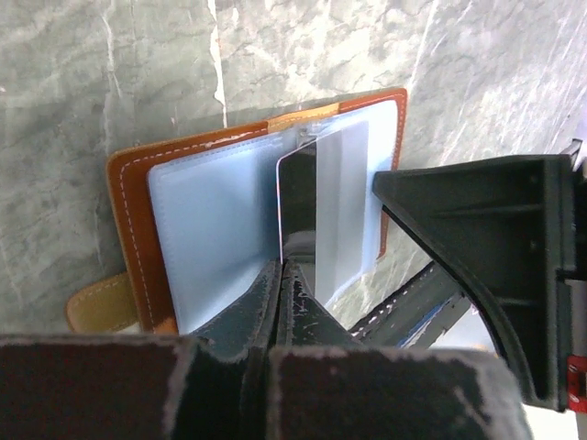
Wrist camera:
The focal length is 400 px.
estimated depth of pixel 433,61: 22.1 cm
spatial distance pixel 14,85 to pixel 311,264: 12.8 cm
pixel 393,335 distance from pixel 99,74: 29.7 cm
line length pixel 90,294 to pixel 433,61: 20.6 cm
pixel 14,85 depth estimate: 9.5 cm
